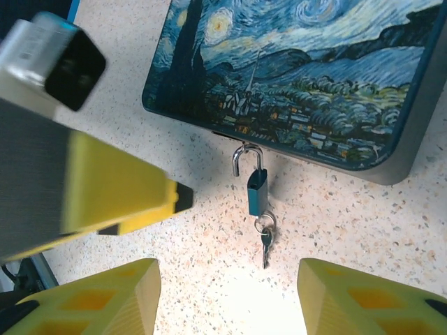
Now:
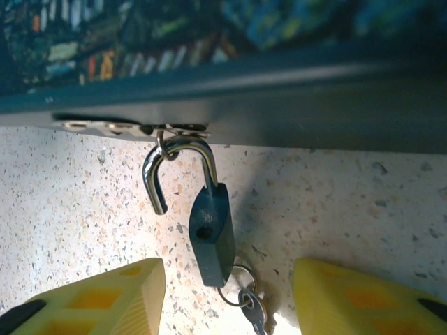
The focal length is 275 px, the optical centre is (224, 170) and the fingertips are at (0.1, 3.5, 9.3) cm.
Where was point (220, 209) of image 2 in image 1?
[262, 178]
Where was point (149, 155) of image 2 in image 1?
[237, 150]
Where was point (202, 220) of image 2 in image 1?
[254, 181]
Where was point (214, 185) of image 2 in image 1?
[261, 169]
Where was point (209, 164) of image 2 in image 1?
[260, 158]
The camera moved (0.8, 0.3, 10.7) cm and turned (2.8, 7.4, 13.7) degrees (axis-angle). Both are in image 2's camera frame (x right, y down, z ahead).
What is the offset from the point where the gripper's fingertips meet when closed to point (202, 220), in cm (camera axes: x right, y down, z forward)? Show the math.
In image 1: (254, 181)
Lens distortion: too large to triangulate
Depth by eye ~ 8.3 cm
Right of the camera = (x - centre x) * depth / focal length = (202 - 224) * 8.3 / 275 = -0.7 cm
Down from the camera = (y - centre y) * depth / focal length = (220 - 170) * 8.3 / 275 = 1.5 cm
Offset = (right, down, depth) - fingertips = (-0.7, 1.5, 8.3) - (0.1, 3.5, 9.3) = (-0.8, -2.0, -1.0) cm
Would the fingertips close on that exact spot? no
